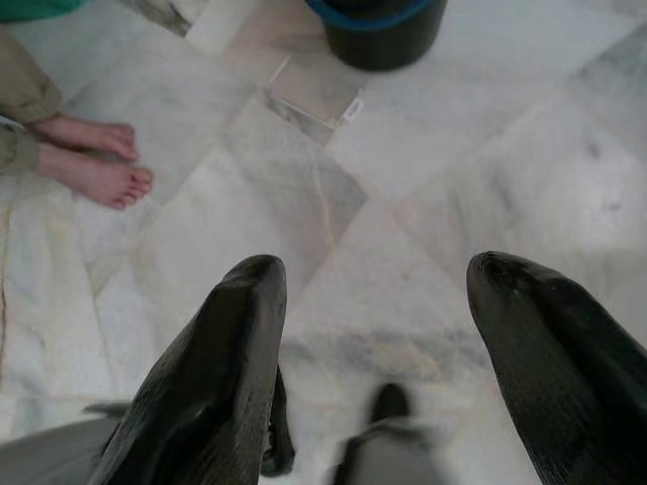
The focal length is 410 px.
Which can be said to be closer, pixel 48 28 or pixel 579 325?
pixel 579 325

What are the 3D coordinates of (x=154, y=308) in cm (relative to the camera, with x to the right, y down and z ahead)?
(-31.4, 12.8, 75.4)

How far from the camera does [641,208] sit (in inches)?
25.85

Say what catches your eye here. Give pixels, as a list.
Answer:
- bin [383, 30]

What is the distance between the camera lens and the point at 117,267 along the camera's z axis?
2.589 feet

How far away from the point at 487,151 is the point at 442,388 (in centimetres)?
41.0

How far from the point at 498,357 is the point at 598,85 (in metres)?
0.82

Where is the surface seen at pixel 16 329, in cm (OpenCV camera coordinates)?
(-60.1, 17.7, 79.6)

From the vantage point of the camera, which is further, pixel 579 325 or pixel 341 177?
pixel 341 177

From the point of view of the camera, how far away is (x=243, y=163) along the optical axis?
79.5cm

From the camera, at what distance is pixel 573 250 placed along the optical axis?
0.66 meters

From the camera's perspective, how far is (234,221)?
2.518ft

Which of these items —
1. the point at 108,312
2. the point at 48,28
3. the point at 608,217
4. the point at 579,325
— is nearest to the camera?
the point at 579,325

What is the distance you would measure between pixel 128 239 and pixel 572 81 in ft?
2.87

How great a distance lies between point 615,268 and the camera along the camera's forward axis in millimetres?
643

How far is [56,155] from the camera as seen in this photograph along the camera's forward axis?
0.78 metres

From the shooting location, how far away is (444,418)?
63.0cm

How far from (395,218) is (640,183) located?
0.40 metres
